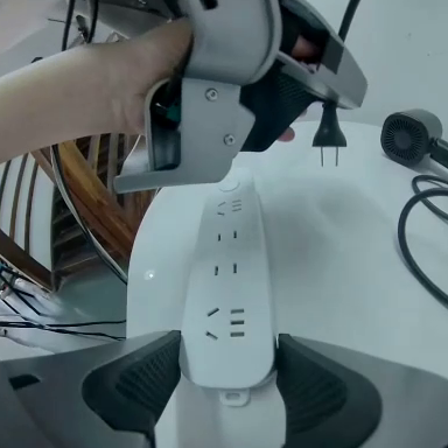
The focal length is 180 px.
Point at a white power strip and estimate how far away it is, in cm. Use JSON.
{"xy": [230, 293], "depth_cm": 10.3}
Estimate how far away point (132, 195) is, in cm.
129.6
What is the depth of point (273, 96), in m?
0.09
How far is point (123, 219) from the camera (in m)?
1.09
